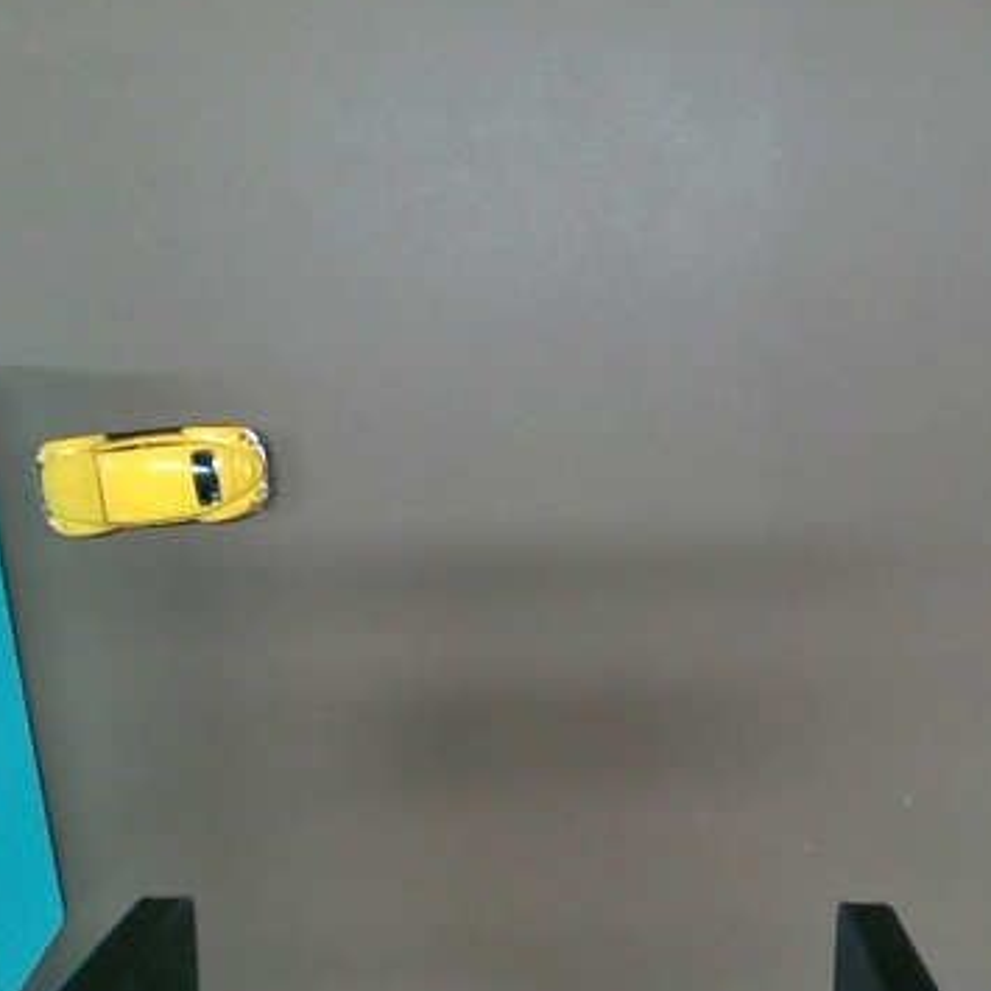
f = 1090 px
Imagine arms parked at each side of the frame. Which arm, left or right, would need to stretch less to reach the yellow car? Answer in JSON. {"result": "left"}
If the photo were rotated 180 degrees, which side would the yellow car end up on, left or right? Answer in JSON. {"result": "right"}
